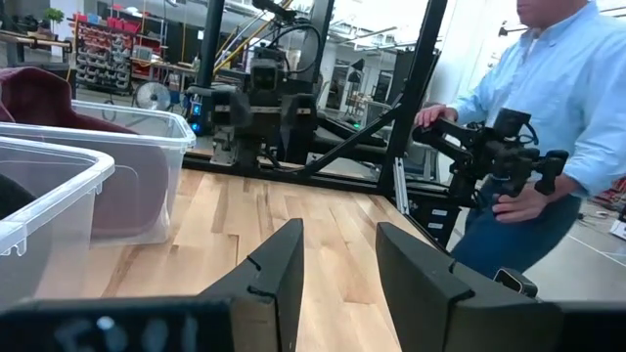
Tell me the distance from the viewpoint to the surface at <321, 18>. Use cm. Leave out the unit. 101.0
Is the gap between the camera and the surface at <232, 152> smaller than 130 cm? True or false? True
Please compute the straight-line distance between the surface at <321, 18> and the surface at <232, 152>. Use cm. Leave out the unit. 56.3
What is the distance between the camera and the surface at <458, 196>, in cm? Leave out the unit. 87.5
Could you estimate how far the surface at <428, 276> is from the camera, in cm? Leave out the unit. 7.0
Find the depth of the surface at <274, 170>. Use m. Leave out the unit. 0.763
